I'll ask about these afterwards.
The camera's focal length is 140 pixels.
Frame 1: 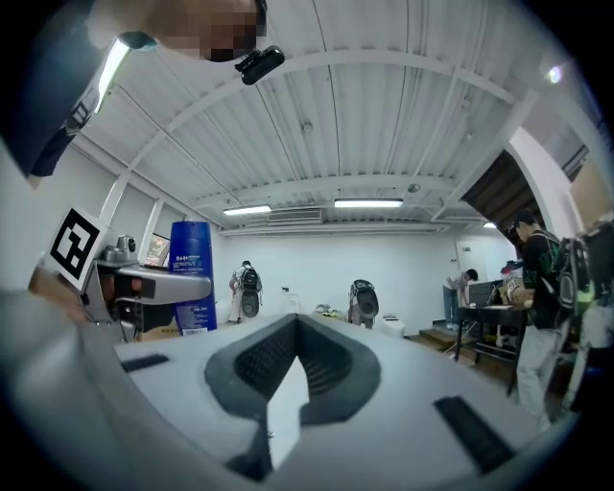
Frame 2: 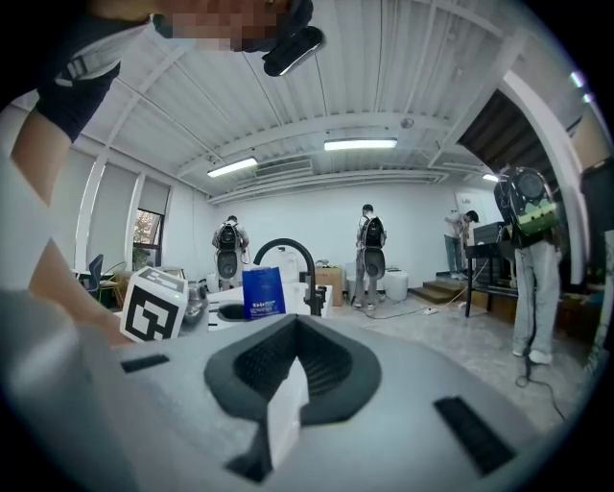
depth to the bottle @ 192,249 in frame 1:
0.15 meters
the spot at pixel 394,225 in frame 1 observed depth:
2.82 meters
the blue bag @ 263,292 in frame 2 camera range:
0.17 meters
